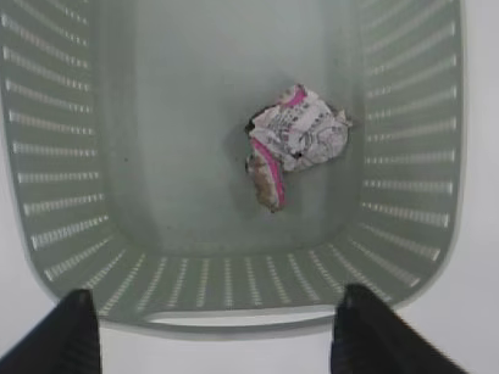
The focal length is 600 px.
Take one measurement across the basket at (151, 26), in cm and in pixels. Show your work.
Actual size ~ 15.8 cm
Opposite edges: (5, 121), (463, 121)
Size in the image = 463 - 5 = 458 px
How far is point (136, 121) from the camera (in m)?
0.291
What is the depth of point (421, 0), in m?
0.230
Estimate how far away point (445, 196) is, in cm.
20.8
